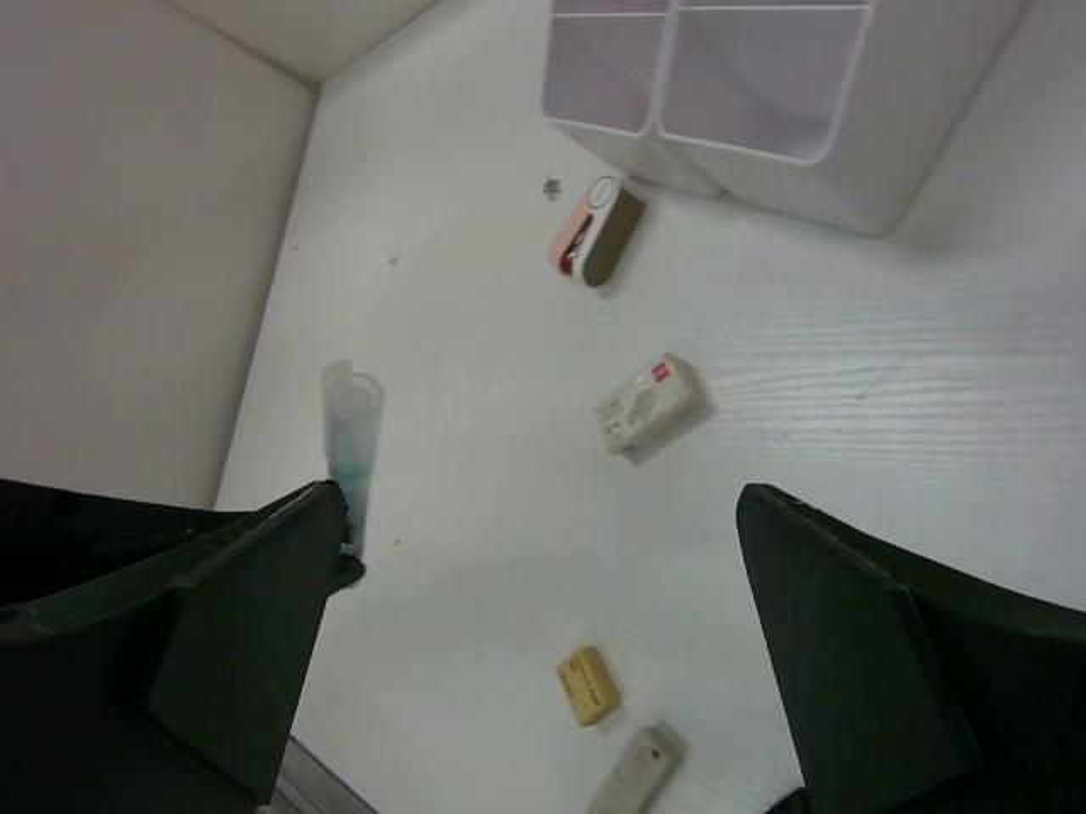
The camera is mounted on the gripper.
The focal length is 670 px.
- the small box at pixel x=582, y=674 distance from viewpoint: 13 inches
